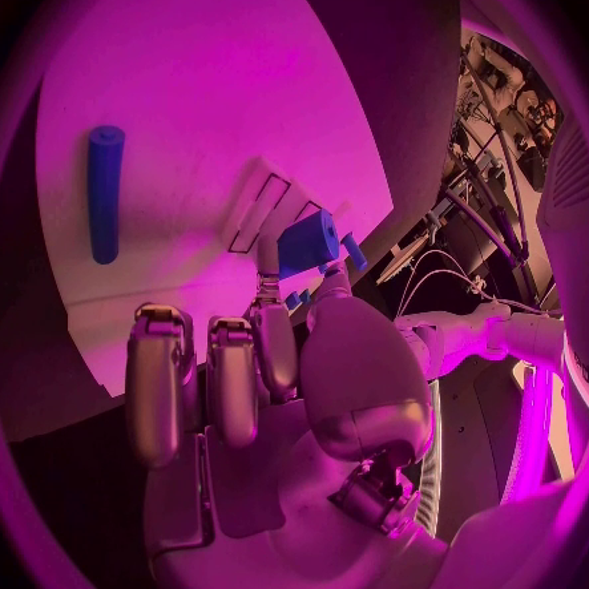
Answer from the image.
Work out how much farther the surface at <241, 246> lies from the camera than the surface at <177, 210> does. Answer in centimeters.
About 3.9 centimetres.
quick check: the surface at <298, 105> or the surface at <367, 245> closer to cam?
The surface at <298, 105>.
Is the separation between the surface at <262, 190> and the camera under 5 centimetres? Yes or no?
No.
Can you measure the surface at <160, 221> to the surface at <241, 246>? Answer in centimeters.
About 5.8 centimetres.
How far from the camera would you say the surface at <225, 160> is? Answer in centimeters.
About 8.3 centimetres.
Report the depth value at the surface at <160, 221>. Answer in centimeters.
About 8.3 centimetres.
